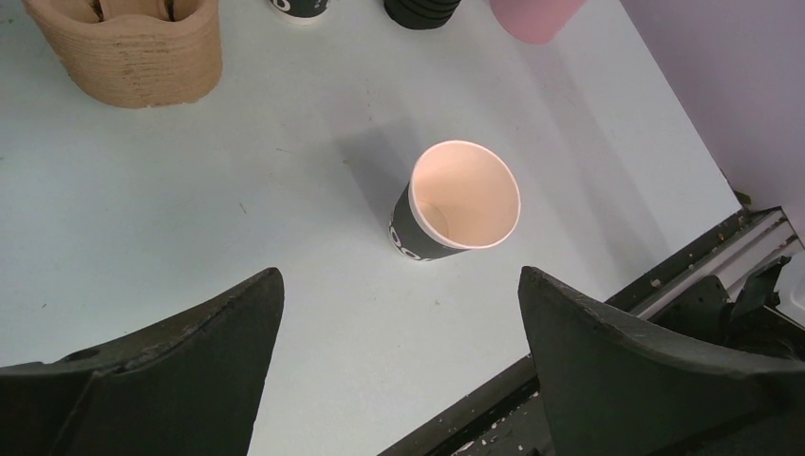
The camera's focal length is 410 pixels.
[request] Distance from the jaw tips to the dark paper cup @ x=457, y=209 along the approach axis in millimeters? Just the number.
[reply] 179
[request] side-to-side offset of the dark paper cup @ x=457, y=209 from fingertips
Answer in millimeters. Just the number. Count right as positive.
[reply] +52
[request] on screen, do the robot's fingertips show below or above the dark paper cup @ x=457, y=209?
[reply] below
